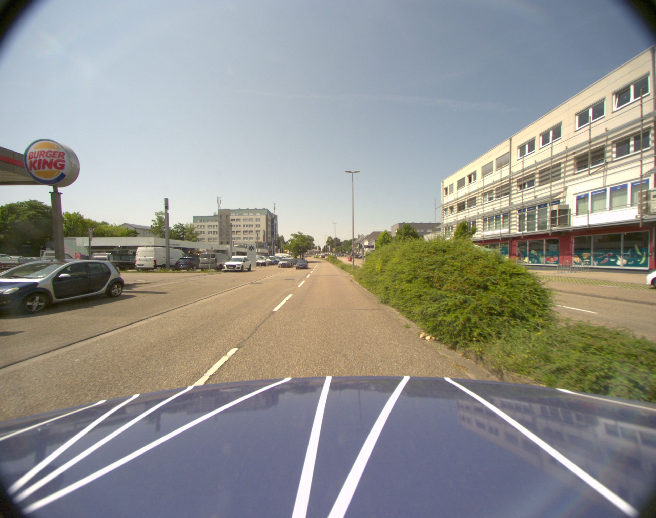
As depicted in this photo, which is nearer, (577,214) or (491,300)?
(491,300)

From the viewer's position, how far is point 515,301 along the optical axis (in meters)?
3.70

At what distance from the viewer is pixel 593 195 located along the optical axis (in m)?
17.3

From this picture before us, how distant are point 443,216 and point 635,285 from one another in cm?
2870

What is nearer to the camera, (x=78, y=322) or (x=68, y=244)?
(x=78, y=322)

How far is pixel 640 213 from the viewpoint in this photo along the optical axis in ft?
45.8

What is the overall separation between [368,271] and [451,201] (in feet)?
109

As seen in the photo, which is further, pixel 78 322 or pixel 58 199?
pixel 58 199

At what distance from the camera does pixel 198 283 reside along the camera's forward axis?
577 inches

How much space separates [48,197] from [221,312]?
30.2 ft

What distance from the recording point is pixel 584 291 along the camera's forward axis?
1071cm

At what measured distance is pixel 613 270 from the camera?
1610 centimetres

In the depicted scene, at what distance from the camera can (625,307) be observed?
792 centimetres

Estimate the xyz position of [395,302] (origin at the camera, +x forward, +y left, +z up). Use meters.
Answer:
(6.20, -1.78, -1.10)

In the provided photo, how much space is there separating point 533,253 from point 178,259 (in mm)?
36946

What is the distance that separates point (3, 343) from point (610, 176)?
29810 mm

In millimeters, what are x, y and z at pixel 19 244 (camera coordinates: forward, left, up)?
(53405, 71834, 3964)

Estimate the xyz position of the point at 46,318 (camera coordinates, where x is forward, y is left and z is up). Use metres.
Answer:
(6.60, 8.10, -1.62)

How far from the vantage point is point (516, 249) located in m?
24.2

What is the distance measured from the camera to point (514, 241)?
80.3 feet

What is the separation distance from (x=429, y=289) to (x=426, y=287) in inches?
3.2

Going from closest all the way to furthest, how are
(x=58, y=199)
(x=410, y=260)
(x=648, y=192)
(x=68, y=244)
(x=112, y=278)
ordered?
(x=410, y=260) < (x=112, y=278) < (x=58, y=199) < (x=648, y=192) < (x=68, y=244)

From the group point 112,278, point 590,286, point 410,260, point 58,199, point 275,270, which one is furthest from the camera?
point 275,270
